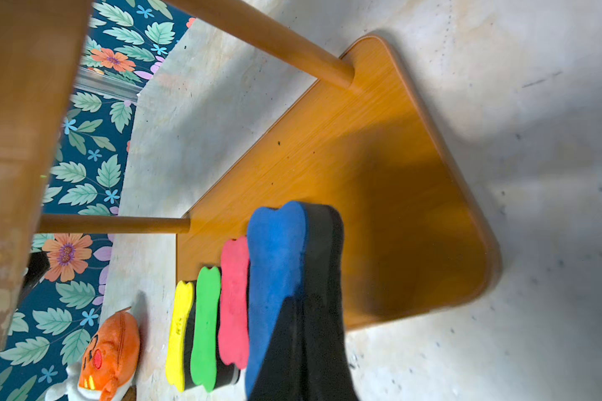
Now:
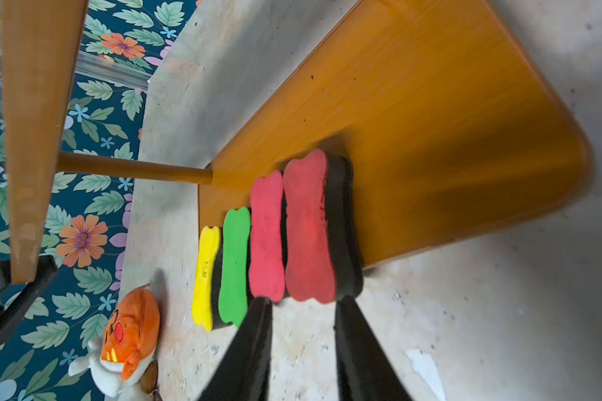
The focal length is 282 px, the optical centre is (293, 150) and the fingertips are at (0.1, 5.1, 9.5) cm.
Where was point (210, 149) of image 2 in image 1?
[191, 188]
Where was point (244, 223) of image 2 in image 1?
[215, 284]
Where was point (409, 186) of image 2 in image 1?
[357, 263]
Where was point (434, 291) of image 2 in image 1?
[385, 359]
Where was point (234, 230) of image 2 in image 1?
[206, 289]
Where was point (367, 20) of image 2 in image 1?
[326, 98]
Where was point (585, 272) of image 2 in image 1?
[506, 363]
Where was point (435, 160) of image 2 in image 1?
[379, 241]
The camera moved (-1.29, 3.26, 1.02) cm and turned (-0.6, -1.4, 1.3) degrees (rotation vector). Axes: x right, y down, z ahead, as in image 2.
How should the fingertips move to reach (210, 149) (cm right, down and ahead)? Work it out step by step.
Same point in image 1: (191, 188)
Lens distortion: small, but non-square pixels can throw off triangulation
Depth ≈ 33.7 cm
Right of the camera = (x - centre x) * depth / focal length = (210 - 293) * 33.7 / 282 = -9.9 cm
Down from the camera = (y - centre y) * depth / focal length = (149 - 150) * 33.7 / 282 = -0.1 cm
Offset = (right, down, depth) - fingertips = (-9.9, -0.1, 33.7) - (0.1, 5.1, 9.5) = (-10.0, -5.2, 24.2) cm
If I closed now, would that point be between the fingertips? no
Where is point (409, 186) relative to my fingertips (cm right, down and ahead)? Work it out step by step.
Same point in image 1: (357, 263)
Lens distortion: small, but non-square pixels can throw off triangulation
Depth ≈ 13.2 cm
Right of the camera = (x - centre x) * depth / focal length = (409 - 293) * 13.2 / 282 = 5.4 cm
Down from the camera = (y - centre y) * depth / focal length = (186 - 150) * 13.2 / 282 = 1.7 cm
Offset = (right, down, depth) - fingertips = (5.4, 1.7, 13.2) - (0.1, 5.1, 9.5) = (5.3, -3.4, 3.7) cm
If I closed now, would that point be between the fingertips? no
